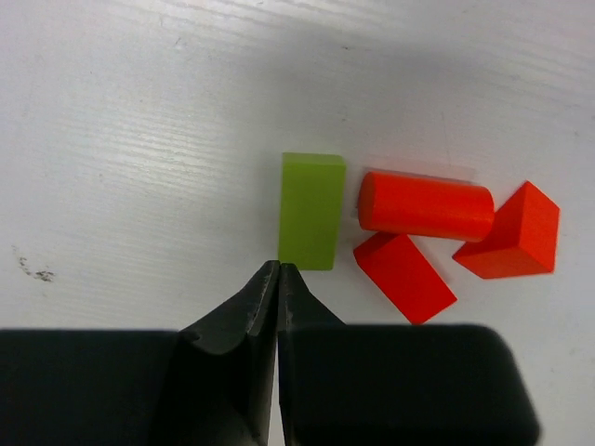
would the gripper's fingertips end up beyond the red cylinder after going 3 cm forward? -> yes
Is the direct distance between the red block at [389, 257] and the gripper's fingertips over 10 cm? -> no
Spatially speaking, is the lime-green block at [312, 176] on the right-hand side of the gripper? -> yes
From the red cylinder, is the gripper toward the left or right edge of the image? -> left
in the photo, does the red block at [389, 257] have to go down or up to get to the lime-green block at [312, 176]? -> up
